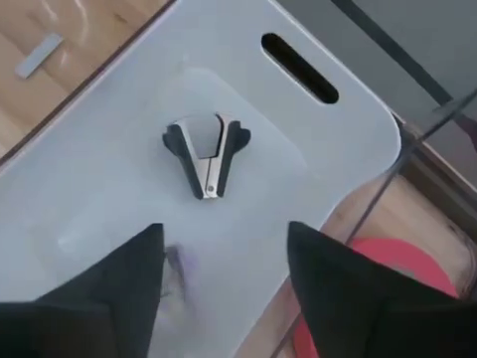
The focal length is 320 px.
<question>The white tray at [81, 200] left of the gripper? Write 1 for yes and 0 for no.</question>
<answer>1</answer>
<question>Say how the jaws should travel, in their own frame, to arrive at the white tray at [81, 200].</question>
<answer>It's 0.084 m left, 0.028 m down and 0.093 m forward.</answer>
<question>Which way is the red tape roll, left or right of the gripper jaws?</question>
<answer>Hmm, right.</answer>
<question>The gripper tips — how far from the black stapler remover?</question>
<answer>Estimated at 0.104 m.</answer>
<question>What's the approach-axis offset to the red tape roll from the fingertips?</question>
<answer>Estimated 0.091 m.</answer>
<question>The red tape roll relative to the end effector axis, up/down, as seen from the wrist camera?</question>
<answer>Shift 0.077 m down to line up.</answer>
